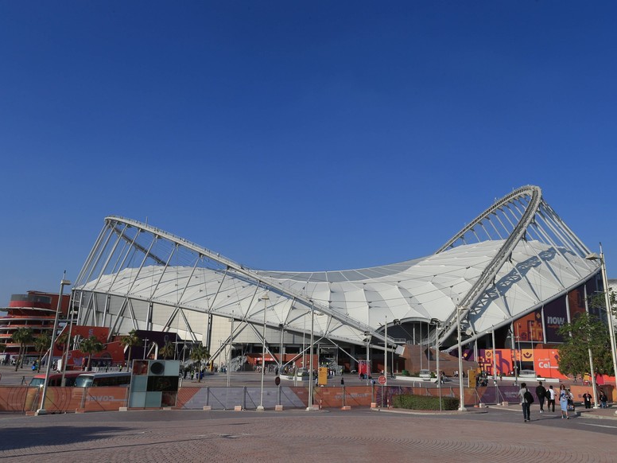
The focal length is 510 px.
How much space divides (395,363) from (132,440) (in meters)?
63.1

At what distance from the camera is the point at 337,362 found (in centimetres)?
7859

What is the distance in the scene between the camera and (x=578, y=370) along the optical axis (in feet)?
116

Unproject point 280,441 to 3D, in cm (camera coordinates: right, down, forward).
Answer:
(-84, 634, 1551)

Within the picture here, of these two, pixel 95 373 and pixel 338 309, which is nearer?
pixel 95 373

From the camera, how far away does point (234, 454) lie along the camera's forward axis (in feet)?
43.3

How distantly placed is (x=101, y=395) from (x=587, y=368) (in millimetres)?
30901

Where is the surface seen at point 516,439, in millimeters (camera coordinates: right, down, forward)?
(6768, 6776, 16577)

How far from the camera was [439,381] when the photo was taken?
1277 inches

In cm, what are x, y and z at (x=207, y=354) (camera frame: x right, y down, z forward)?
(-1273, 1549, 6509)

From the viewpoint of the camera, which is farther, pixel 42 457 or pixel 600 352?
pixel 600 352

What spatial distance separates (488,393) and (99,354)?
61086mm

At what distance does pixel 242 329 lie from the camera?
76832 millimetres

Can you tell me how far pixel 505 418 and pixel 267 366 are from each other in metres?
57.6

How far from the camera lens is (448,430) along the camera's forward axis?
742 inches

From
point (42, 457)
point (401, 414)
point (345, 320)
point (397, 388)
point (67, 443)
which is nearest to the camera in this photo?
point (42, 457)

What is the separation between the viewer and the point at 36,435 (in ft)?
55.2

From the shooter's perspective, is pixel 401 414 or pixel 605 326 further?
pixel 605 326

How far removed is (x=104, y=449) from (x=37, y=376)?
23.6m

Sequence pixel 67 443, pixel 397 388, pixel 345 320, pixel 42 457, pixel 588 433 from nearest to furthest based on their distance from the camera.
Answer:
pixel 42 457, pixel 67 443, pixel 588 433, pixel 397 388, pixel 345 320

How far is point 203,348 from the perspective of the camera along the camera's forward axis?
64.8 m

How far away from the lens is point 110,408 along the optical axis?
27.3 meters

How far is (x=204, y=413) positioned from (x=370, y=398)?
9.96 metres
